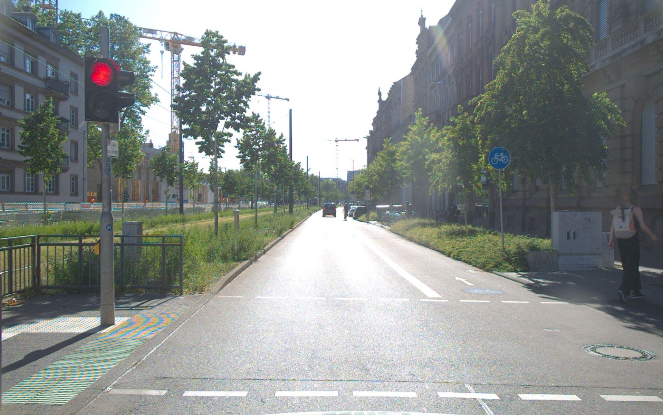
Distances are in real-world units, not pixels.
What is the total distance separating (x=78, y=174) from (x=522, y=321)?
55.7 meters

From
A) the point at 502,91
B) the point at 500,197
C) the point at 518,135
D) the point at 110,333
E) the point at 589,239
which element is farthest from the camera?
the point at 500,197

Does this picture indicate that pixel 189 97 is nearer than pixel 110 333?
No

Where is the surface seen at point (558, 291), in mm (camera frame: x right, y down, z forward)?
(4222, 1590, 10639)

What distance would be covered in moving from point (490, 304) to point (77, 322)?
6.11 m

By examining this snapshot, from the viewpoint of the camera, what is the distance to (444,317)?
791 centimetres

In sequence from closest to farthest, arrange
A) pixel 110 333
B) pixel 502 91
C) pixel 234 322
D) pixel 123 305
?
pixel 110 333, pixel 234 322, pixel 123 305, pixel 502 91

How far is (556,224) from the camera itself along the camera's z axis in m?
14.6

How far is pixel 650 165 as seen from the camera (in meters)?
19.1

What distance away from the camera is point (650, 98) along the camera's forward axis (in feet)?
62.5

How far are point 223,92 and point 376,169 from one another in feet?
136

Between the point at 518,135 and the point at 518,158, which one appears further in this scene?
the point at 518,158

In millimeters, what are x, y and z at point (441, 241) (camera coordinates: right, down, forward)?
(4120, 1387, 21946)

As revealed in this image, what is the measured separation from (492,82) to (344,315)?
463 inches

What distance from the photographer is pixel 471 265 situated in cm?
1590

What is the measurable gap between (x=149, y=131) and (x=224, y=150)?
5576cm

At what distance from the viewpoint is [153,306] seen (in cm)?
826

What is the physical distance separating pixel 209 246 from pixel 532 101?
370 inches

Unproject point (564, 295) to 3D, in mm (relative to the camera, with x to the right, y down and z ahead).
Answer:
(4172, 1605, 10237)

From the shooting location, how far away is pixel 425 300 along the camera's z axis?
9360mm

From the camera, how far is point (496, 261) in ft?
48.5

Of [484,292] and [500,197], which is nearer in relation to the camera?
[484,292]

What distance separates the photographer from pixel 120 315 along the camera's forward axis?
7.48m
